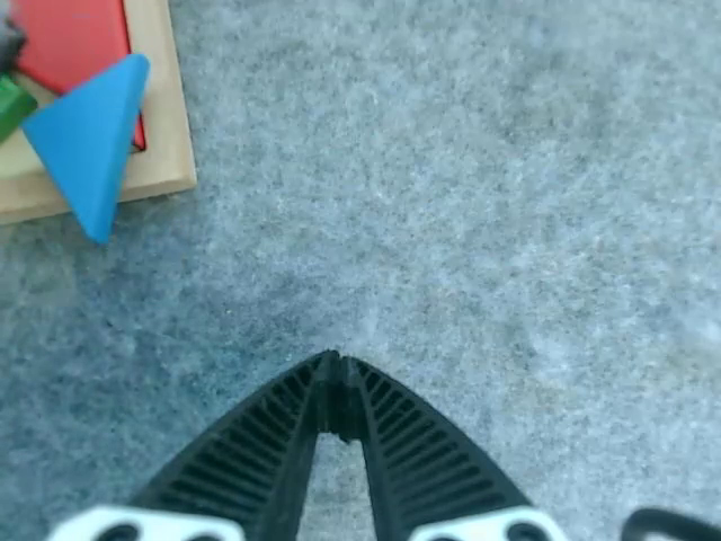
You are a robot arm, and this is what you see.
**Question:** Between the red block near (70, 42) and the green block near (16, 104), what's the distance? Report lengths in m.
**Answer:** about 0.022 m

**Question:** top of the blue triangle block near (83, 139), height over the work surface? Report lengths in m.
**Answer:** about 0.021 m

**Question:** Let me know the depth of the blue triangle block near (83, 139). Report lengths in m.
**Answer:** about 0.123 m

